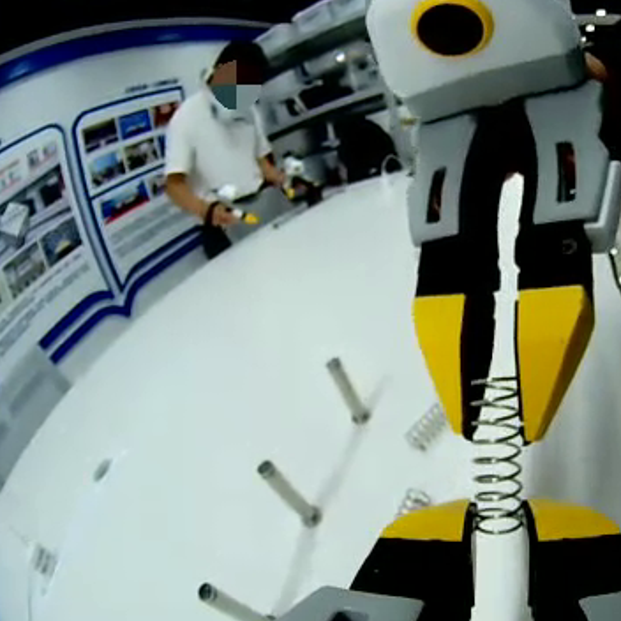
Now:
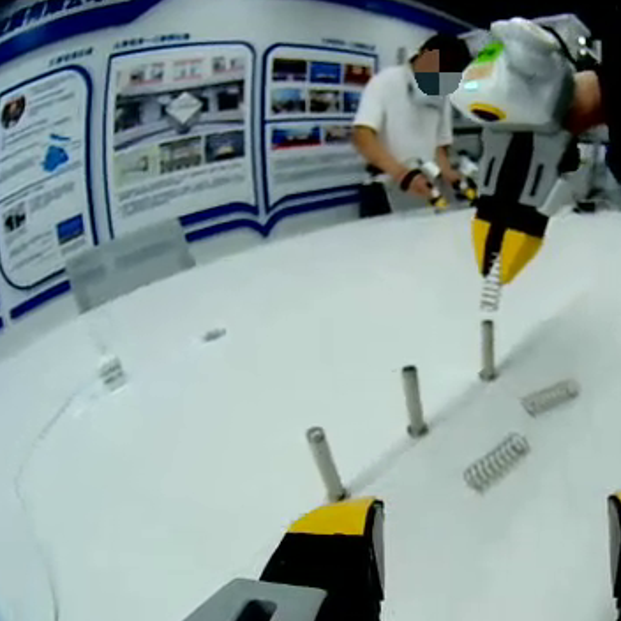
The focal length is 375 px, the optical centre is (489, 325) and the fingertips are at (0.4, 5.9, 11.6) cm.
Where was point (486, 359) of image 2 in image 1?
[350, 401]
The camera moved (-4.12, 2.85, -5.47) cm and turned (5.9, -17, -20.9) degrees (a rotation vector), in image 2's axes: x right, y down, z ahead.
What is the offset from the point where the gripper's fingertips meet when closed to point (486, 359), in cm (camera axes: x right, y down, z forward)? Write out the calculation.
Same point in image 1: (350, 401)
Lens distortion: too large to triangulate
Depth ~ 34.4 cm
Right of the camera = (x - centre x) * depth / focal length = (486 - 489) * 34.4 / 375 = -0.3 cm
Down from the camera = (y - centre y) * depth / focal length = (359 - 325) * 34.4 / 375 = 3.1 cm
Offset = (right, down, depth) - fingertips = (-0.3, 3.1, 34.4) - (0.4, 5.9, 11.6) = (-0.7, -2.8, 22.8) cm
Between the fingers? no
